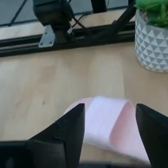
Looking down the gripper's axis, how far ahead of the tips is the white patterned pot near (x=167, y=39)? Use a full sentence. In the gripper's forward direction, the gap from the tips to the white patterned pot near (x=167, y=39) measures 8.0 inches.
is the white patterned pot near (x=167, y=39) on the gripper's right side yes
